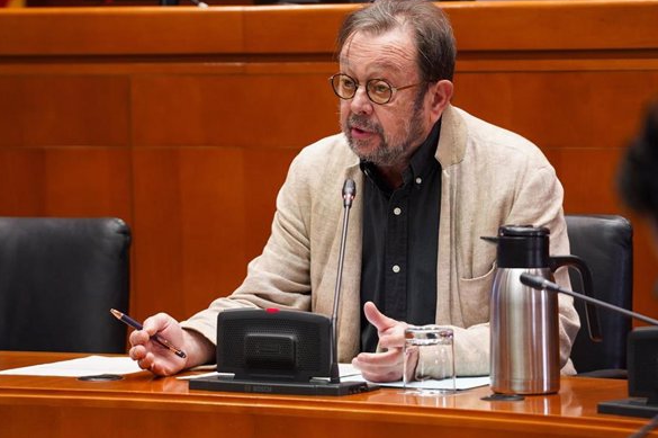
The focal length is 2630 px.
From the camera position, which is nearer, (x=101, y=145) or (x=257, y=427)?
(x=257, y=427)

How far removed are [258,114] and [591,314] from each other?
3.16m

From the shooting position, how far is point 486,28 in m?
7.18

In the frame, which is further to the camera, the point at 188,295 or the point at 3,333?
the point at 188,295

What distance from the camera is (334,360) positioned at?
4.50 m

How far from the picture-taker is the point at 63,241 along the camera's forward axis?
19.9 feet

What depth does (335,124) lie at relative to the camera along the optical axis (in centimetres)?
740

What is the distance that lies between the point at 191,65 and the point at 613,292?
231 centimetres

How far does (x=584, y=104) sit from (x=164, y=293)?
1381mm

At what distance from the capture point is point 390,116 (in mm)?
5616

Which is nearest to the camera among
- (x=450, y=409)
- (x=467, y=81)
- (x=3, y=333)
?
(x=450, y=409)

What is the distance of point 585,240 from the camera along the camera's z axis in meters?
5.67

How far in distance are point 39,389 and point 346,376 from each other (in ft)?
1.90

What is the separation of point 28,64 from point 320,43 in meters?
0.98

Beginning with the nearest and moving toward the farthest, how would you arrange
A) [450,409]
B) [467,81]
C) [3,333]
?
[450,409], [3,333], [467,81]

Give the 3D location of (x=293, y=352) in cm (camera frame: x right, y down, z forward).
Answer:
(-6, 23, 451)

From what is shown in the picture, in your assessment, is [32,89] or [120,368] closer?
[120,368]

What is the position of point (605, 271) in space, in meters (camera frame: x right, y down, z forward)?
(0.59, 0.11, 5.59)

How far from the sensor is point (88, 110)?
7.75 meters

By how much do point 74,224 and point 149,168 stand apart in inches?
62.9

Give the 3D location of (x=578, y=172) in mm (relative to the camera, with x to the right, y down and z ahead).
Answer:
(678, -125, 7128)

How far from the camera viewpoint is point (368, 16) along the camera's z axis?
5.65 metres

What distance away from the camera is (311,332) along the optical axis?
177 inches
